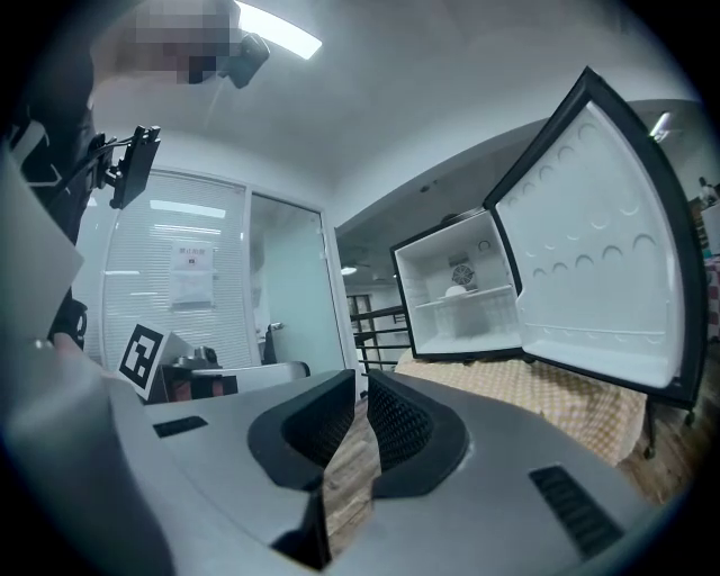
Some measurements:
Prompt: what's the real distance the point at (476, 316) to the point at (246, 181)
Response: Around 2.13 metres.

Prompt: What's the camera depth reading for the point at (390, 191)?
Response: The camera is 1.60 metres from the point at (390, 191).

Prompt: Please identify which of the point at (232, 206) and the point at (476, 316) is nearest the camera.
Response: Pretty sure it's the point at (476, 316).

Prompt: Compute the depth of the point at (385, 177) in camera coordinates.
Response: Approximately 1.62 metres.

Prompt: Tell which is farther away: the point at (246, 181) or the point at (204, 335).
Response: The farther one is the point at (246, 181).

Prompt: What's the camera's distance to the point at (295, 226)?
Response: 1.80 metres, roughly.

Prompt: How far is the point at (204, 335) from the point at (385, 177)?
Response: roughly 2.17 metres

